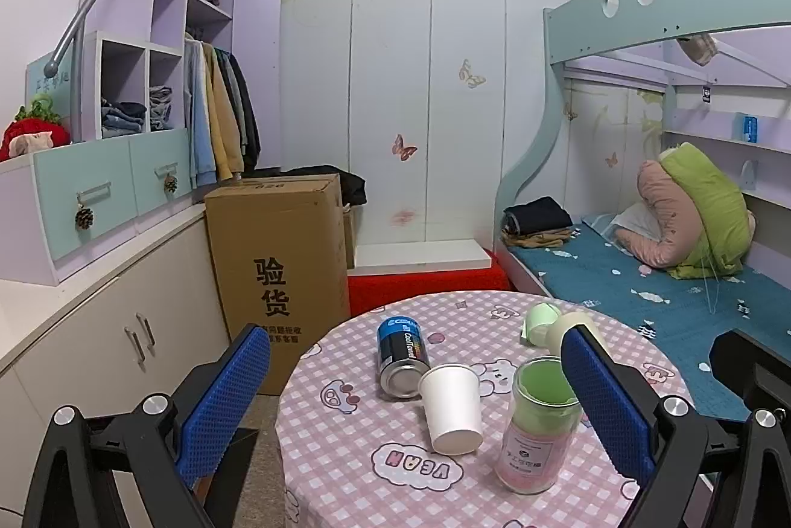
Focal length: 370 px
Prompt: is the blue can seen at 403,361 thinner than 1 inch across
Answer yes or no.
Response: No

